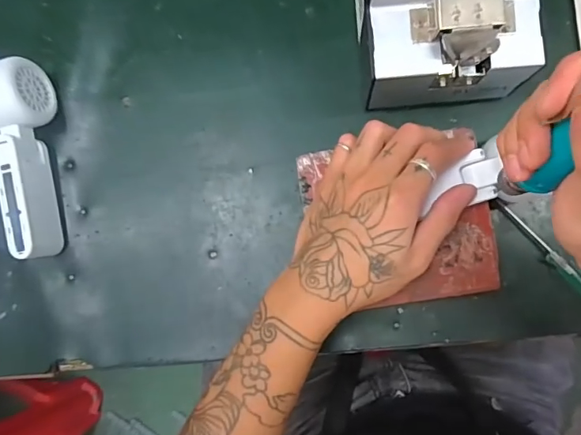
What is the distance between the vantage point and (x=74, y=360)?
41.5cm

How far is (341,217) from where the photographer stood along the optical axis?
1.023 feet

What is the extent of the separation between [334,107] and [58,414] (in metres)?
1.022

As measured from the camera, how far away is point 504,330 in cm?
39.4

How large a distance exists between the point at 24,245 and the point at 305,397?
0.328 meters

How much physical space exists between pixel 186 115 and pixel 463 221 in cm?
26.1

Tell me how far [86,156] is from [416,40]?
1.006 feet

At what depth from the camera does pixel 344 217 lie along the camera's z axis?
0.311 m

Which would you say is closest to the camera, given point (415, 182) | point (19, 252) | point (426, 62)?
point (415, 182)

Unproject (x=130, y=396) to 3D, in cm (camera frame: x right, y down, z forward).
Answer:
(-42.7, 48.0, 123.8)

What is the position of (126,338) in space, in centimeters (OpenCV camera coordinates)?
(-14.5, 10.7, 41.0)

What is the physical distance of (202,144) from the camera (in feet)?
1.384

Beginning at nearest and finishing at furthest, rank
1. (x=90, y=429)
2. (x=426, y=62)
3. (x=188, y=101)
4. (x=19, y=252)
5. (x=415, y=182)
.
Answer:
(x=415, y=182), (x=426, y=62), (x=19, y=252), (x=188, y=101), (x=90, y=429)

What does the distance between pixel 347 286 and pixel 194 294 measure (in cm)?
16.4

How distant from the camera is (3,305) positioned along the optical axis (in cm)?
43.5

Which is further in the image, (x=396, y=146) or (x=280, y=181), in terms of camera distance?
(x=280, y=181)

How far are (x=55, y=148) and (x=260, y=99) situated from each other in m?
0.191

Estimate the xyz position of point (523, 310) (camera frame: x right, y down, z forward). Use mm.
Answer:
(205, 82, 393)

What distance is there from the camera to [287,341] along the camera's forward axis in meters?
0.316

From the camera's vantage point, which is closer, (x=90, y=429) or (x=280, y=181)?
(x=280, y=181)

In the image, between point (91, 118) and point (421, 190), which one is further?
point (91, 118)

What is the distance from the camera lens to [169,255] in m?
0.416

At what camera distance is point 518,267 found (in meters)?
0.388
